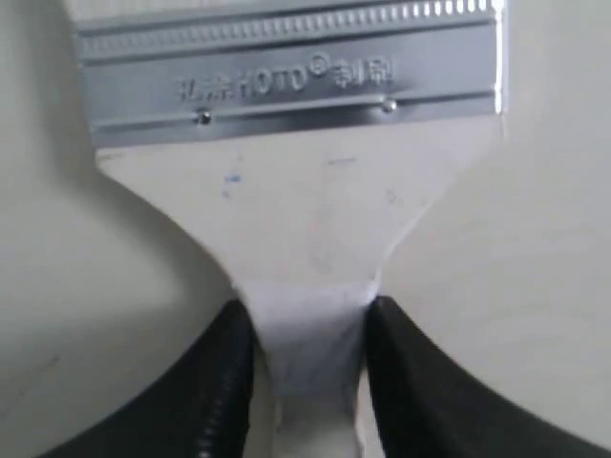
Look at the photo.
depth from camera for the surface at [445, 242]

Somewhere near 11.8 centimeters.

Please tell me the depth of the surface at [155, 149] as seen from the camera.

10.6 centimeters.

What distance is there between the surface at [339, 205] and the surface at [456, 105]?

Around 3.3 centimeters, point to point.

